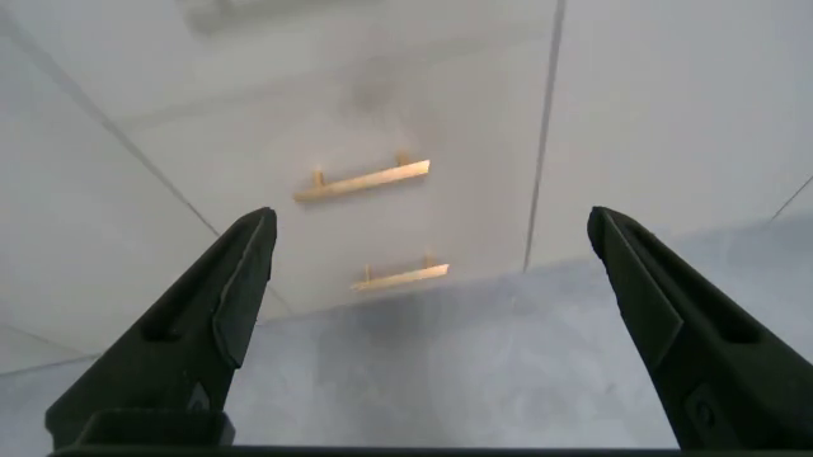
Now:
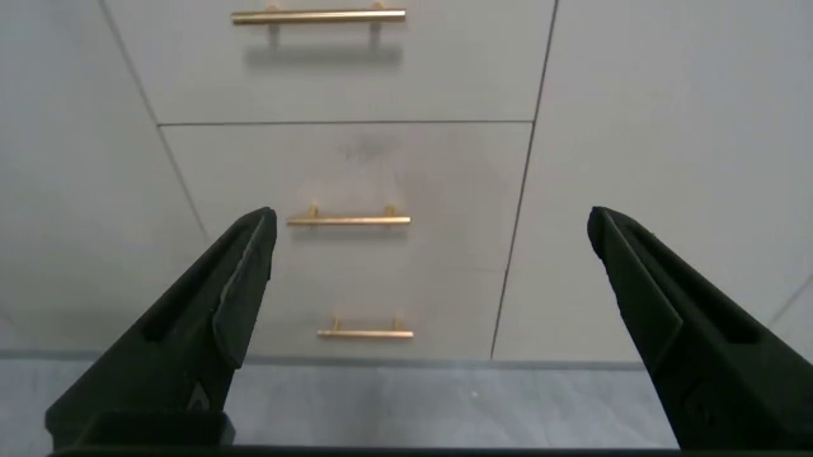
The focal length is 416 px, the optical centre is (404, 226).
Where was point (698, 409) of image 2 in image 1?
on the gripper
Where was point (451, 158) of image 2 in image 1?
[461, 86]
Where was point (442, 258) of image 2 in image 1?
[465, 190]
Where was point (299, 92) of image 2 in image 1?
[273, 53]
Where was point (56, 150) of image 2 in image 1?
[22, 182]
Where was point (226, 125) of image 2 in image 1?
[201, 110]
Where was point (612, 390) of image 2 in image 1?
hidden
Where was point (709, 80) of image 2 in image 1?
out of view
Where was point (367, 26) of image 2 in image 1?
out of view
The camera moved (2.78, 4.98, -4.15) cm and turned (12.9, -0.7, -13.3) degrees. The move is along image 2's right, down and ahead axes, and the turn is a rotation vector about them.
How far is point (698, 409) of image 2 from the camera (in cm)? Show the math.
In image 1: it moves with the camera, so can't triangulate
Depth by eye: about 7.8 cm
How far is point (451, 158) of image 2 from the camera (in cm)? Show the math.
In image 1: (461, 86)
Lens distortion: small
With the camera's turn undone = (461, 86) rotated by (-12.9, 0.7, 13.3) degrees = (482, 200)
Shift in y = 200 - 158 = 42 px
Pixels from centre = 200 - 226 = -26 px
Depth = (focal length * move down - pixels from centre * move ahead) / shift = (416 * 4.98 - (-26) * (-4.15)) / 42 = (2071.68 - 107.9) / 42 = 1963.78 / 42 = 46.8 cm
